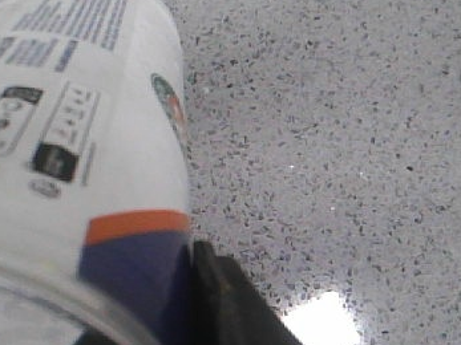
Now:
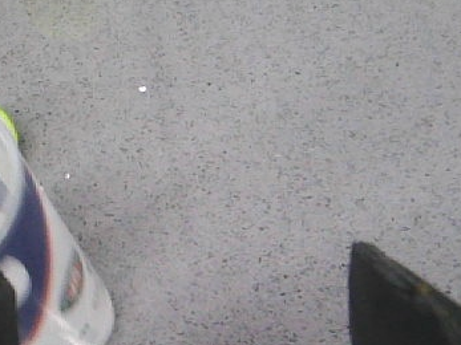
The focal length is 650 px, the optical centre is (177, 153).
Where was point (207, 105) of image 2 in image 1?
out of view
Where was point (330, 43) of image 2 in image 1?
out of view
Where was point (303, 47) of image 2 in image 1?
out of view
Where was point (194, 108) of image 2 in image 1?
out of view
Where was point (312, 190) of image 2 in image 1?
out of view
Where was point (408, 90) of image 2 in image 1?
out of view
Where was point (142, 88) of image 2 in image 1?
out of view
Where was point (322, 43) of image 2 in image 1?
out of view
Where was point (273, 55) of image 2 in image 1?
out of view
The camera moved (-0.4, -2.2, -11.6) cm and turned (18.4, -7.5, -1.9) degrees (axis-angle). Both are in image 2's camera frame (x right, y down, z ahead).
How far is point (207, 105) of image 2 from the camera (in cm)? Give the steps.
Same point in image 1: out of view, so can't triangulate
Estimated depth: about 46.4 cm
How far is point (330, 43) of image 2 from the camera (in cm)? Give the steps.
Same point in image 1: out of view, so can't triangulate
Estimated depth: about 47.9 cm
